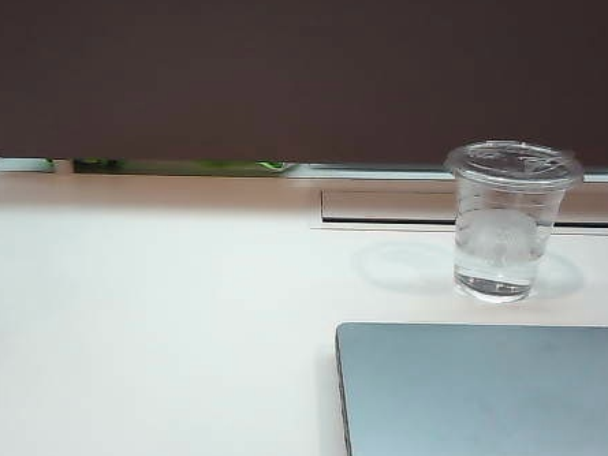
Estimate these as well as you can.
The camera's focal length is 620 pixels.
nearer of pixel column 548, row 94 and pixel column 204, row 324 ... Pixel column 204, row 324.
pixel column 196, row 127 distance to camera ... 72.4cm.
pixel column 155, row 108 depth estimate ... 71.5cm.
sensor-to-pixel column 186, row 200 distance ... 68.3cm.
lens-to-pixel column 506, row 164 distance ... 47.1cm.
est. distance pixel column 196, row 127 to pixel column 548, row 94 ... 39.2cm.
